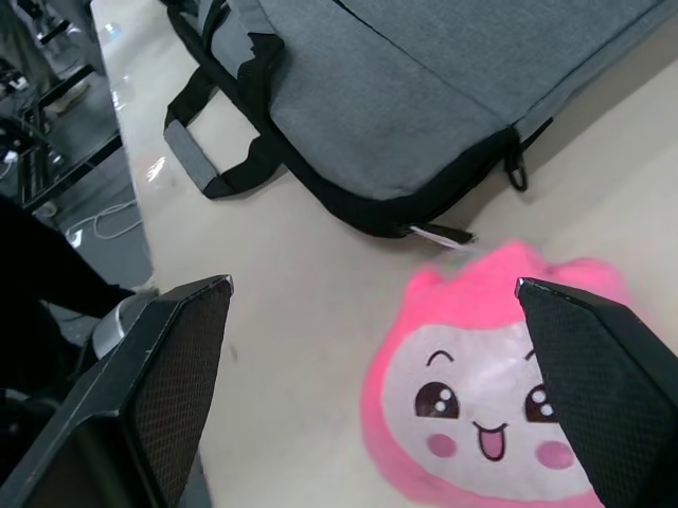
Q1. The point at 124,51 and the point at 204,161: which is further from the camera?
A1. The point at 124,51

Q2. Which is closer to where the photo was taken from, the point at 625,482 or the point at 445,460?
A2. The point at 625,482

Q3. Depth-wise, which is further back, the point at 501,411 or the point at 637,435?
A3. The point at 501,411

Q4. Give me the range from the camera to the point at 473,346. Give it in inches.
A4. 5.9 inches

